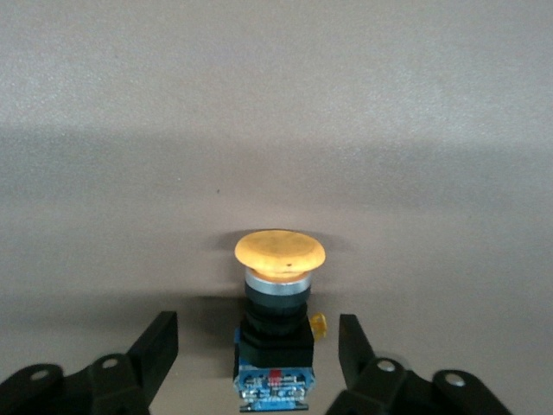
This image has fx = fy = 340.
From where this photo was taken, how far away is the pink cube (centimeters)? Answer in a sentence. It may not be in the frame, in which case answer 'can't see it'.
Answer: can't see it
